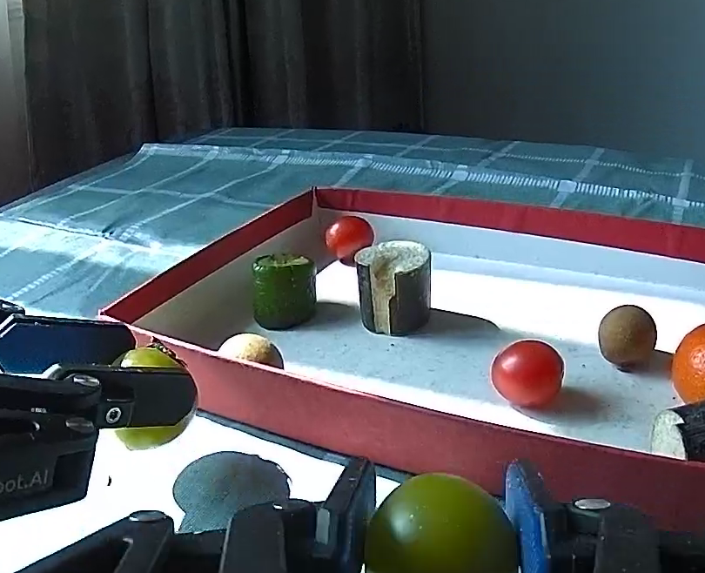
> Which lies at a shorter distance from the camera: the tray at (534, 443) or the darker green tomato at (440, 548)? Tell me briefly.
The darker green tomato is the nearer one.
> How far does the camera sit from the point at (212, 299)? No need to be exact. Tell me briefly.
34 centimeters or so.
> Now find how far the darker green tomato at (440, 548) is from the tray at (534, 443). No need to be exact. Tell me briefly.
Estimated: 8 centimeters.
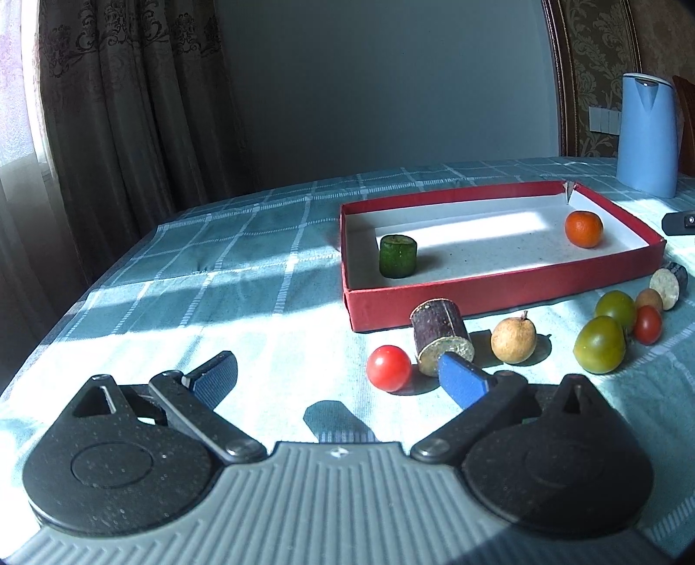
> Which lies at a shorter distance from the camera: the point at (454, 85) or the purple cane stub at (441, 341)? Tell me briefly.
The purple cane stub at (441, 341) is the nearer one.
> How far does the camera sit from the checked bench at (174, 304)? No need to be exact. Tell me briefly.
29 centimeters or so.
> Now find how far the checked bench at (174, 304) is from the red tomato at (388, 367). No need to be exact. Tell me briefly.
Estimated: 23 centimeters.
